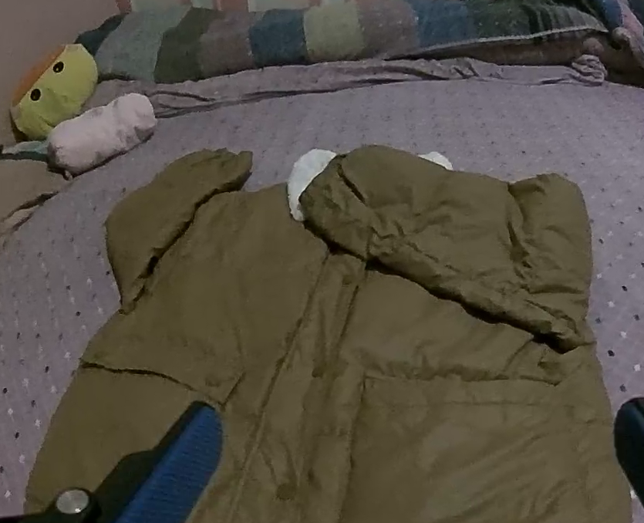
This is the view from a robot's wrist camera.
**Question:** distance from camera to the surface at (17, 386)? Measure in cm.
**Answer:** 51.0

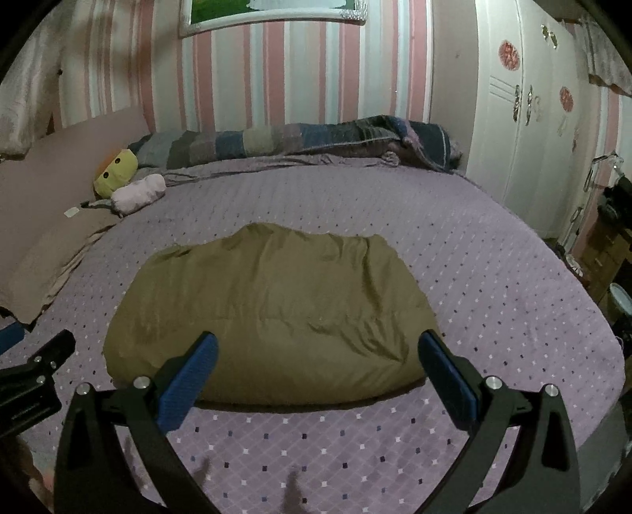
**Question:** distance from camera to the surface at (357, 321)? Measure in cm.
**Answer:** 33.5

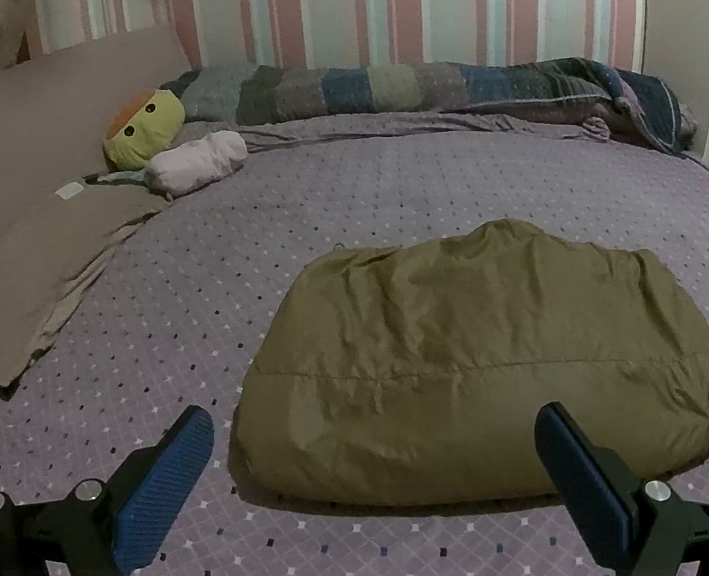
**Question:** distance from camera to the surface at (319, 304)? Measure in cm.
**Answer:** 43.9

